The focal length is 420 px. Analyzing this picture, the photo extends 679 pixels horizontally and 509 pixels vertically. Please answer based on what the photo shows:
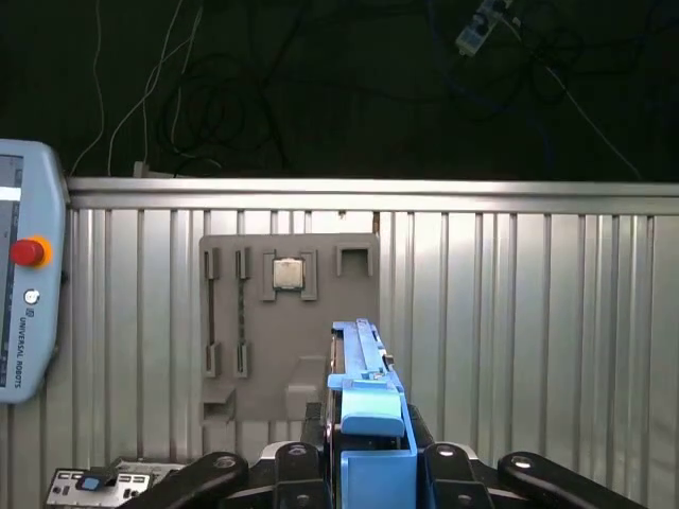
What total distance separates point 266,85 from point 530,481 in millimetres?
1375

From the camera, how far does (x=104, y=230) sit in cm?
49.4

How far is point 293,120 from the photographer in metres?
1.307

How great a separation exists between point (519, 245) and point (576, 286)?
0.083 meters

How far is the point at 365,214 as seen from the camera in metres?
0.490

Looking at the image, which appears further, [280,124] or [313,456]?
[280,124]

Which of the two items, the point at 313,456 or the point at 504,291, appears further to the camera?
the point at 504,291

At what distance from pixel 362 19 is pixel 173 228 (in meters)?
1.094

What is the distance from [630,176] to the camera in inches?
51.39

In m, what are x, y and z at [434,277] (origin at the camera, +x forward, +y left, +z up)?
(0.489, -0.110, -0.020)

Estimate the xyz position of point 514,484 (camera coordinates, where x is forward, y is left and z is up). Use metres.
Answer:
(0.103, -0.043, -0.055)

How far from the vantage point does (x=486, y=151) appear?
1307 mm

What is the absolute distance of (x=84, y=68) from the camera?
4.406 ft

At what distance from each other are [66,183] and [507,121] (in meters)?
1.225

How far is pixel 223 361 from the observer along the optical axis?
19.04 inches

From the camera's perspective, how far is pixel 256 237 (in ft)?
1.591

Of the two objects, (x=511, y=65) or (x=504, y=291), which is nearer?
(x=504, y=291)

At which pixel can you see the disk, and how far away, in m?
(367,398), 0.129 m
